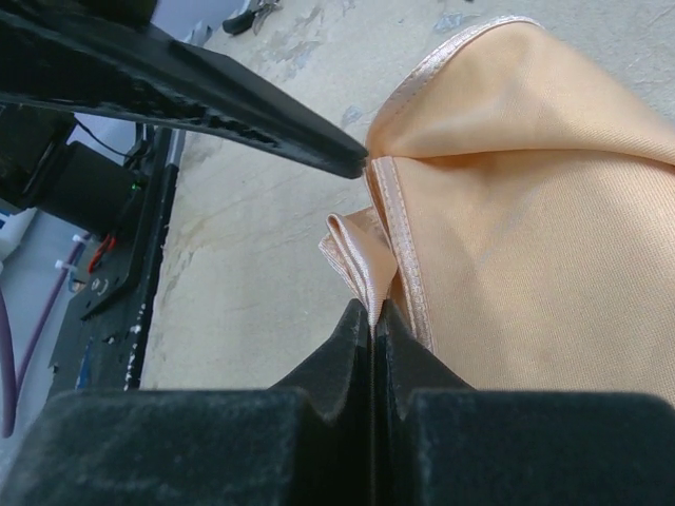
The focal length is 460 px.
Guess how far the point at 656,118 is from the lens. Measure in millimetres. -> 116 millimetres
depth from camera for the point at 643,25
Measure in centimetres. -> 14.7 centimetres
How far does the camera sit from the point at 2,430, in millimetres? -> 380 millimetres
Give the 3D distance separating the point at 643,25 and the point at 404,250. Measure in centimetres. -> 11.3 centimetres
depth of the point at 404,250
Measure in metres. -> 0.148 metres
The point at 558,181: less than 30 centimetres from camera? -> yep
